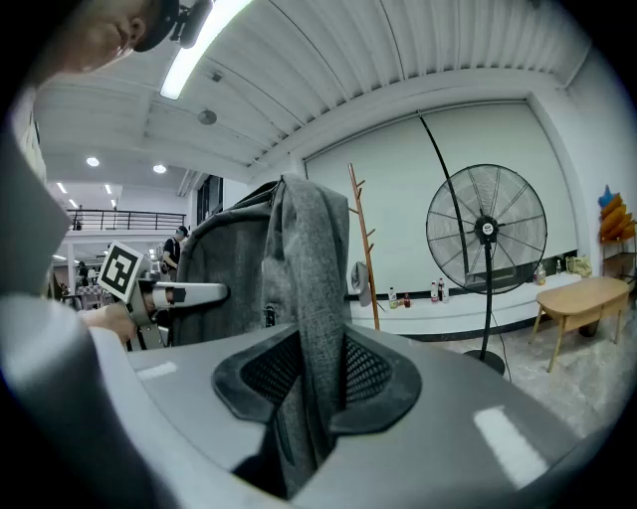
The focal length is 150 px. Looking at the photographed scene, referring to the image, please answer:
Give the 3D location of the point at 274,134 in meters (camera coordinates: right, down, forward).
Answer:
(-0.714, -1.809, 1.931)

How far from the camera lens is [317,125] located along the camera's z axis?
68.01 inches

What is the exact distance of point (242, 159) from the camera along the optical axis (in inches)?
90.52

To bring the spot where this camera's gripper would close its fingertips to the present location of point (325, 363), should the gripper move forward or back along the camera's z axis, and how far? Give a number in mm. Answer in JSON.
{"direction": "back", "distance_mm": 24}

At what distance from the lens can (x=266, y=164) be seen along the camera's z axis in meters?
2.35

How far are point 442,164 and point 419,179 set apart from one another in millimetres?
320

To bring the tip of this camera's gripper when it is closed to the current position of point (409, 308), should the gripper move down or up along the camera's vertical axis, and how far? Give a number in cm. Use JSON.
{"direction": "down", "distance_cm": 51.5}

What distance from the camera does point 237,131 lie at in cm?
168.6

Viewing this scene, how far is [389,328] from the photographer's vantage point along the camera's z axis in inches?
54.54

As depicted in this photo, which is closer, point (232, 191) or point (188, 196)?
point (232, 191)

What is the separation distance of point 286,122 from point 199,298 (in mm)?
2493

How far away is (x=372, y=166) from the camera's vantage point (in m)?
1.66

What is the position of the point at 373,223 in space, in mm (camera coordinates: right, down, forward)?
(622, -329, 1680)

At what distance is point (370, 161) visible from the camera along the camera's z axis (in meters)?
1.67

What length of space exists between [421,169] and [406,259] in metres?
1.03

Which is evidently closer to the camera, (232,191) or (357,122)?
(357,122)

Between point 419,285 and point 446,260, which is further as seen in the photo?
point 419,285

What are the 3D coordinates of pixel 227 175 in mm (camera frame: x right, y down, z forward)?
(-1755, -1437, 2402)

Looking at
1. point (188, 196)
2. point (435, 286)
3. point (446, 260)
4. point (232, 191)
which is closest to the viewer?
point (446, 260)

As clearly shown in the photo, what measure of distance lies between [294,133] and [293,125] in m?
0.13

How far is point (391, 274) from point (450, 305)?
679 mm

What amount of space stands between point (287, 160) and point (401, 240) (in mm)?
2017

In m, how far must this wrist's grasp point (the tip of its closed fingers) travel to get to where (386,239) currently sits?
1.68

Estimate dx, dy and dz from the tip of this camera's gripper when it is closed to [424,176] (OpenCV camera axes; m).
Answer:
(1.144, -0.873, 1.243)

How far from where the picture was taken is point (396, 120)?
1.43 m

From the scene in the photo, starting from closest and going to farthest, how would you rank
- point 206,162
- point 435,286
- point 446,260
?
point 446,260
point 435,286
point 206,162

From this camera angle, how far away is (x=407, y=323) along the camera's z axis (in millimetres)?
1291
